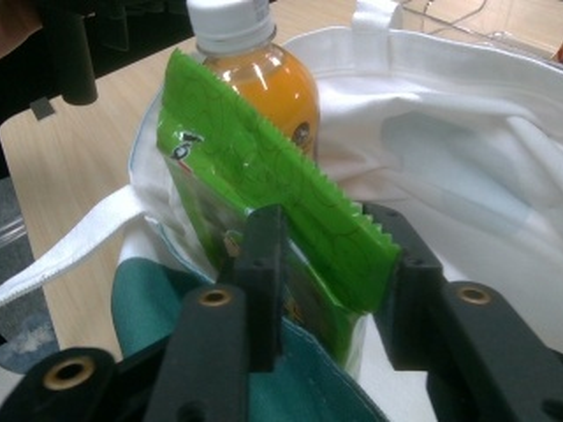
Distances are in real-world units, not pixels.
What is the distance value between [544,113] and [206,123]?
165mm

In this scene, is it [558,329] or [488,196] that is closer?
[558,329]

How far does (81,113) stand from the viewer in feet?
1.389

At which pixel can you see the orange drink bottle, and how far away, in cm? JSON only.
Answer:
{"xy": [255, 67], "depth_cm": 14.8}

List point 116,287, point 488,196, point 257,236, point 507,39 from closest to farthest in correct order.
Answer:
1. point 257,236
2. point 116,287
3. point 488,196
4. point 507,39

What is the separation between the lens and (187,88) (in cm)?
12.5

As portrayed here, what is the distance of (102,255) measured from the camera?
28.6 centimetres

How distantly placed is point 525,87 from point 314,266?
0.156 m

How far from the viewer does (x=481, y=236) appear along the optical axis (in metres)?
0.239

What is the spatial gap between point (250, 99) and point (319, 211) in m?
0.076

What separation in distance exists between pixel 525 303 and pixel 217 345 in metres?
0.209

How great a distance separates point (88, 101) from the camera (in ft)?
0.895

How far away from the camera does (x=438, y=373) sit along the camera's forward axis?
0.235 feet

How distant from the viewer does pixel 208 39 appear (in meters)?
0.138

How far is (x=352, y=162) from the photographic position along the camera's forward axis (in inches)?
10.10

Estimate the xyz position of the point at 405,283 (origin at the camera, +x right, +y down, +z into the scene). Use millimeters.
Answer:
(25, 15, 76)

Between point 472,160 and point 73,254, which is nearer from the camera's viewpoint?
point 73,254

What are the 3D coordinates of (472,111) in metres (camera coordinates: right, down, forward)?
(0.106, -0.055, 0.209)
